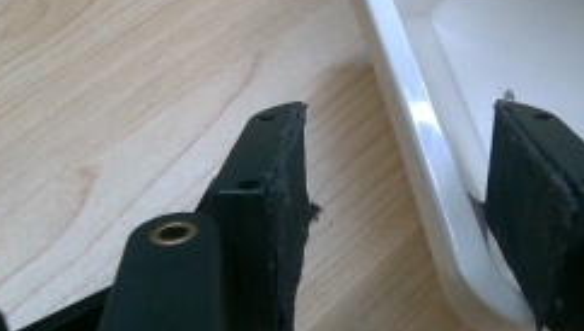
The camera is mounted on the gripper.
Depth reading at the white tray at pixel x=580, y=51 in inches? 7.1in
